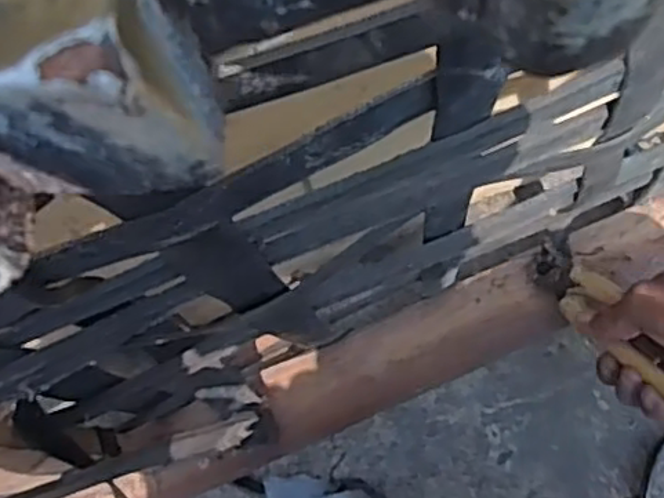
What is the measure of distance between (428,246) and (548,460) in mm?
262

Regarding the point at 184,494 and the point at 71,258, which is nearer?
the point at 71,258

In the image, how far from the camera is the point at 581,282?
572 mm

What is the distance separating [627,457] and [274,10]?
650 mm

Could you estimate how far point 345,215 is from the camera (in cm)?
38.3

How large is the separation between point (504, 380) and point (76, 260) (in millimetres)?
456

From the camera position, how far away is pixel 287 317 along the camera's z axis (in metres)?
0.49

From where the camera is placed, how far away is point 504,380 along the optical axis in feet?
2.24

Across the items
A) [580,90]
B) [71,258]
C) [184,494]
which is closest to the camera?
[71,258]

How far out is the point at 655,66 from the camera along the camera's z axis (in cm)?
34.8

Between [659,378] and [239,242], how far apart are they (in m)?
0.28

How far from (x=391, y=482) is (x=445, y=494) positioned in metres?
0.04

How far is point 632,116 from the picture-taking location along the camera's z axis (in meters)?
0.39

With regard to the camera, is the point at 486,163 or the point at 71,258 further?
the point at 486,163

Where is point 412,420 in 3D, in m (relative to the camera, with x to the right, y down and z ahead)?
(0.068, 0.140, 0.683)

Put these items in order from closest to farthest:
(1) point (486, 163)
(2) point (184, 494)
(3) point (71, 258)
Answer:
(3) point (71, 258) → (1) point (486, 163) → (2) point (184, 494)

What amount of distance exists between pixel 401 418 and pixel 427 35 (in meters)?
0.48

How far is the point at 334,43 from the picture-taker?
0.788ft

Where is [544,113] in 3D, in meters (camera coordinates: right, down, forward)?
(0.094, -0.060, 0.353)

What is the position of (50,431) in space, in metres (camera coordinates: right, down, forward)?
(-0.145, 0.095, 0.461)

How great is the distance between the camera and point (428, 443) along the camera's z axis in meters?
0.67

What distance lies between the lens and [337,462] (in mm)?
681

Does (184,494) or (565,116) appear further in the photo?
(184,494)
